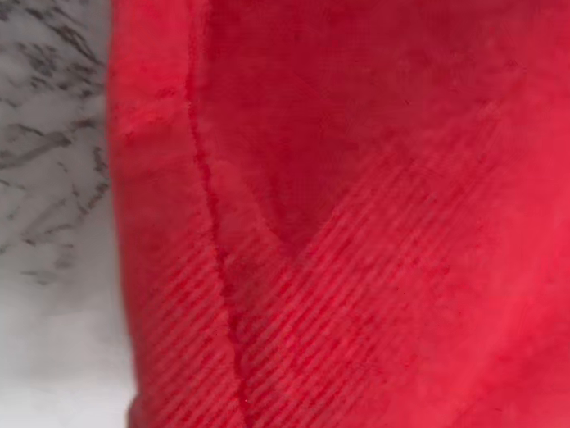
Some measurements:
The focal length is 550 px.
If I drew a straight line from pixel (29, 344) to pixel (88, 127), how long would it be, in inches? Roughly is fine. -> 2 inches
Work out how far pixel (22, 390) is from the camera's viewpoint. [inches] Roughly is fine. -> 5 inches
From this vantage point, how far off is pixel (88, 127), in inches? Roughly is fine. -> 5 inches
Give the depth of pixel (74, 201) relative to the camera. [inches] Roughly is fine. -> 5 inches
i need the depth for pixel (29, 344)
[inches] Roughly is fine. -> 5 inches
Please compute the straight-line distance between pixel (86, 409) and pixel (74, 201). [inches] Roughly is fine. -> 2 inches
